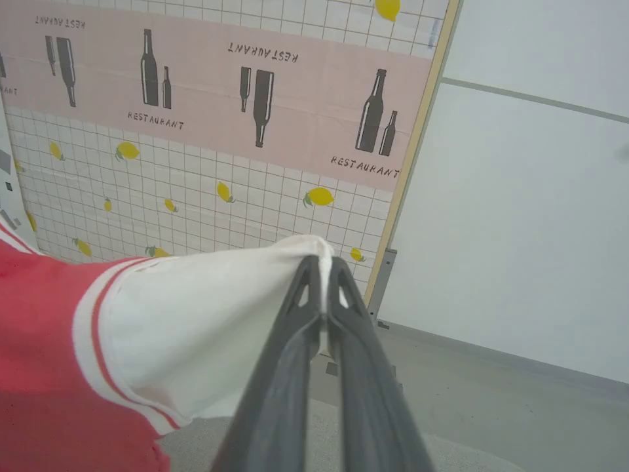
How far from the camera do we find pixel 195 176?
931 millimetres

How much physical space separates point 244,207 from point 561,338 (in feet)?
3.69

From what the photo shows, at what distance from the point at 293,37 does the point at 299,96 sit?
128 mm

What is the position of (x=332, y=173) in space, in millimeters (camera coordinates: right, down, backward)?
(49, -162, -836)

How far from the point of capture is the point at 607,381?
1.12 m

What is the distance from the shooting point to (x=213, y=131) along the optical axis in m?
0.86

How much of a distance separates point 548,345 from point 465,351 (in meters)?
0.27

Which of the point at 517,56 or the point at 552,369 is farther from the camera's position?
the point at 552,369

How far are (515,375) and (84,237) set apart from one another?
160.9cm

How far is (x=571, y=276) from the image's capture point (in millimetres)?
978

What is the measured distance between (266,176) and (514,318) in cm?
93.6

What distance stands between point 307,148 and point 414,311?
70.1 centimetres

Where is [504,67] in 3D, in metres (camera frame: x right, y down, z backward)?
(0.479, -0.424, -0.799)

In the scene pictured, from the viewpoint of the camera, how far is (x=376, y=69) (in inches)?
28.39

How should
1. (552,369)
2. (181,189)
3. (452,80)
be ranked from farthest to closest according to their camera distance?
1. (552,369)
2. (181,189)
3. (452,80)

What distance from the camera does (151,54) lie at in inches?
31.89

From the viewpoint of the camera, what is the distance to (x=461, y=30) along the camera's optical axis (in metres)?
0.78

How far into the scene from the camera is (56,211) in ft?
3.65

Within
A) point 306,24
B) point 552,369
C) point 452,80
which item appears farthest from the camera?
point 552,369

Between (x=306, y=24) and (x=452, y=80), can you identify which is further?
(x=452, y=80)

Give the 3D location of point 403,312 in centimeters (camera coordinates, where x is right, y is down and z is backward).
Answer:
(32.2, 27.5, -116.5)

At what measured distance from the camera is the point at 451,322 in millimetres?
1138
